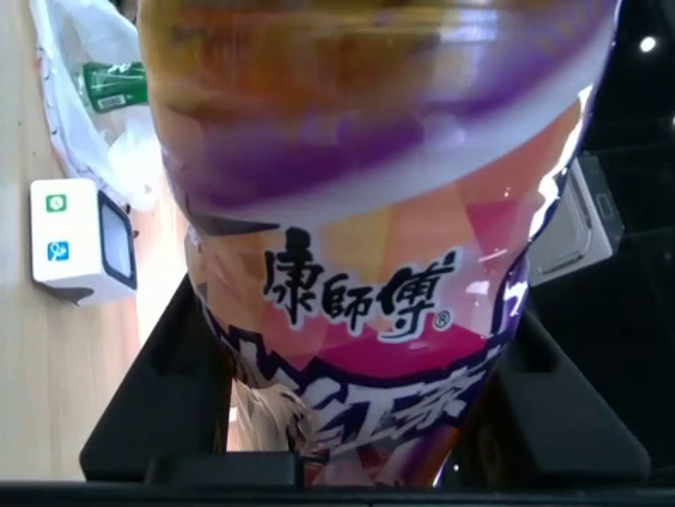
Operator: Please verify whether the lens is less than 50 cm from point x=97, y=78. Yes or no?
Robot: No
Operator: From this vantage point, how far off is point x=99, y=162? Report lengths in centimetres.
Robot: 52.2 cm
Operator: Is it the case that point x=111, y=47 is closer to the camera than point x=80, y=126? Yes or no?
Robot: No
Operator: how far behind point x=4, y=289, depth-wise, is point x=124, y=34? Report lengths in centimetres.
Robot: 30.9 cm
Operator: So how far away from us is point x=131, y=83 in this picture? Report lengths in centimetres.
Robot: 62.5 cm
